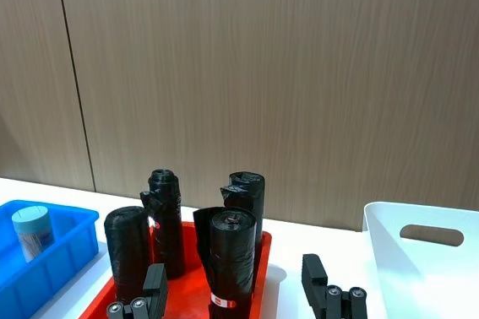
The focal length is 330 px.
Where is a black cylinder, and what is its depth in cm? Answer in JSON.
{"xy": [125, 224], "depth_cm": 32.9}
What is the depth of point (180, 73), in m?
0.603
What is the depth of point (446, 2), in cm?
44.7
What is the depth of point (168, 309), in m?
0.433
